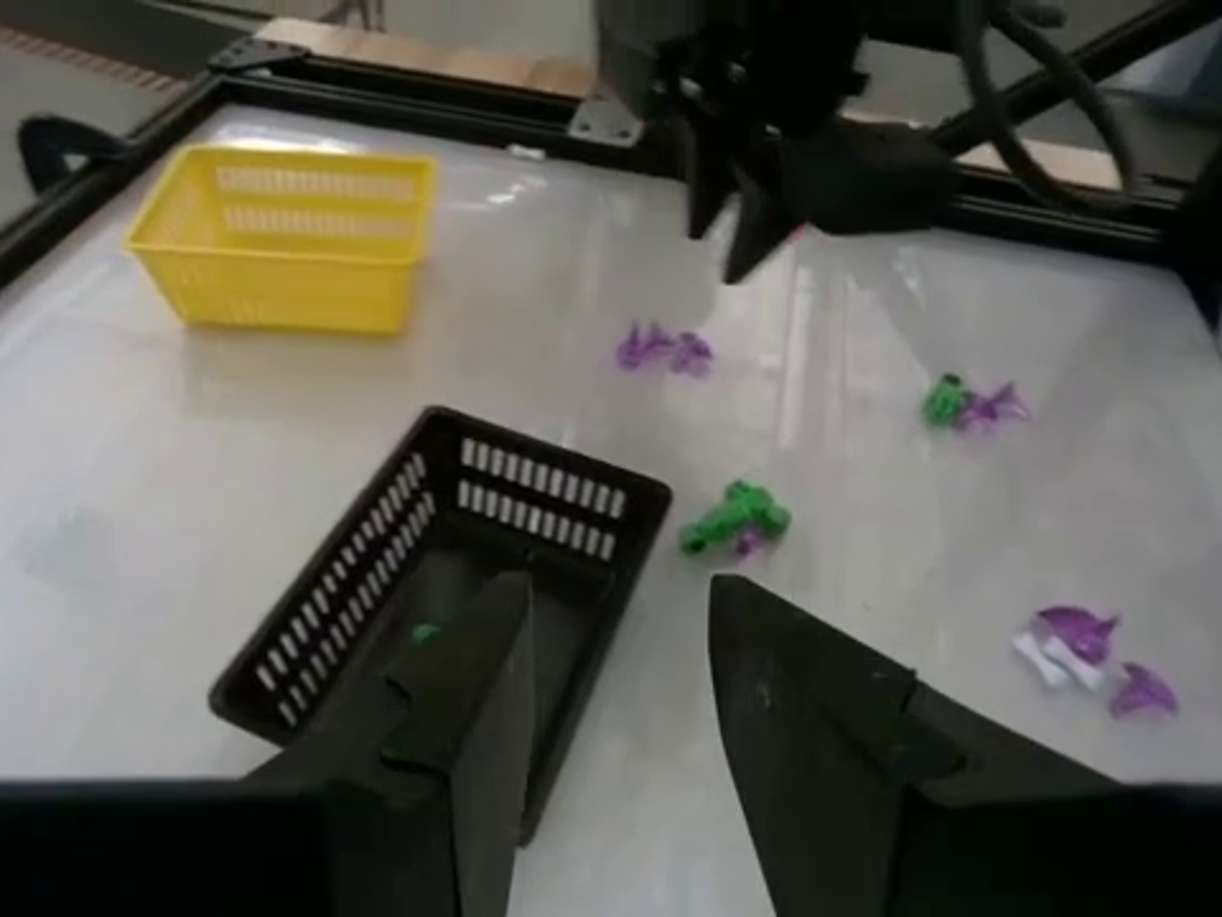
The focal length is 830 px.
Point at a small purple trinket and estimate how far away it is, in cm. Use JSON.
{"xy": [1070, 622], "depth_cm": 35.6}
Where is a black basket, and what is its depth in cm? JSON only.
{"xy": [482, 505], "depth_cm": 37.3}
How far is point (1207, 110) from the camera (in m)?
2.516
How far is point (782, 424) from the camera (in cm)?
44.0
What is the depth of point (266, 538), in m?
0.370
